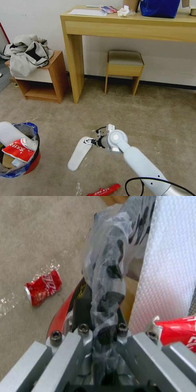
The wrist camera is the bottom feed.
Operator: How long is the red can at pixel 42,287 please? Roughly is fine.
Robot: roughly 12 cm
